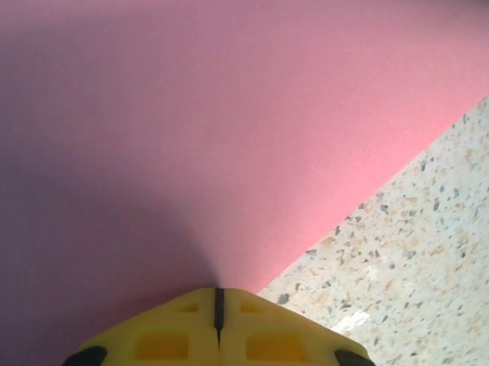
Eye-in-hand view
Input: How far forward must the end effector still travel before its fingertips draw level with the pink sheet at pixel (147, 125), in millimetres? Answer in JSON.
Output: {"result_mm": 9}
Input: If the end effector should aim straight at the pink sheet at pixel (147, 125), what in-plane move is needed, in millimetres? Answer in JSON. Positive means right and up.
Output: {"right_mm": -16, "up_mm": 46}
